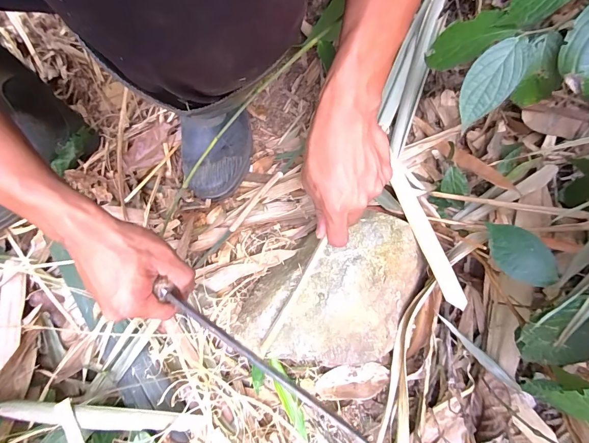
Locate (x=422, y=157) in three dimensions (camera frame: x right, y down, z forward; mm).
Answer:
(176, -88, 452)

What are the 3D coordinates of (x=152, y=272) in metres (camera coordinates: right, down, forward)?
(-0.133, 0.048, 0.305)

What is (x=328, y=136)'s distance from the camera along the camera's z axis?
296 mm

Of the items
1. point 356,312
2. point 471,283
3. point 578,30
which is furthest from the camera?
point 471,283

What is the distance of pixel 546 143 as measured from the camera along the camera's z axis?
1.267 feet

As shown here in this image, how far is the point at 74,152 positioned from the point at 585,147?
67.1 centimetres

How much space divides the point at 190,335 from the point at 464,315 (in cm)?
36.0

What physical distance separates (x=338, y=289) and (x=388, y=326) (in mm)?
83

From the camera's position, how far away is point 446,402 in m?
0.385

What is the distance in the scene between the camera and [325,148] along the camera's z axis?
0.298m

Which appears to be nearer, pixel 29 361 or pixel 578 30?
pixel 578 30

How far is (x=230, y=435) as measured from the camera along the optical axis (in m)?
0.406

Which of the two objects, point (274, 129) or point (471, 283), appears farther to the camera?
point (274, 129)

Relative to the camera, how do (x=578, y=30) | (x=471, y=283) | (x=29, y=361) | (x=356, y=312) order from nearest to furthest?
(x=578, y=30) → (x=356, y=312) → (x=471, y=283) → (x=29, y=361)

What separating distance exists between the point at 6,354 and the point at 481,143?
0.697m

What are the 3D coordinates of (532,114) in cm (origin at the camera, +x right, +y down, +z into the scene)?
(27.6, -12.4, 37.9)

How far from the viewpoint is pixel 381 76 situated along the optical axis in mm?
299

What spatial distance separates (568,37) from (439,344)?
1.088 feet

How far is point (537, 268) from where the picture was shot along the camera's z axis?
29.7cm

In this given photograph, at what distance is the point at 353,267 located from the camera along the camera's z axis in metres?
0.361

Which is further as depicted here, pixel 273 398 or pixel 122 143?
pixel 122 143

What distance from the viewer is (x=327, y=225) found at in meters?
0.326

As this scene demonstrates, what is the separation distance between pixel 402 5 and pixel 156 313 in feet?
1.167
